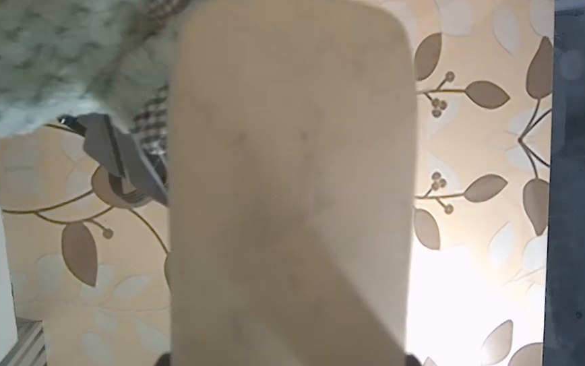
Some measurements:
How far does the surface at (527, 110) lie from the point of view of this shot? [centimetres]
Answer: 80.0
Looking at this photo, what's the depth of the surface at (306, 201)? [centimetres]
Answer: 7.9
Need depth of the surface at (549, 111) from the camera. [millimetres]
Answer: 805
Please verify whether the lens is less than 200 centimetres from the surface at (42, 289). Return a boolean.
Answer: true
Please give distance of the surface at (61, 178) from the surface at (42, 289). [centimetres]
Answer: 18.7
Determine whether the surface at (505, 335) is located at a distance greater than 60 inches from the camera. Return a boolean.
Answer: false
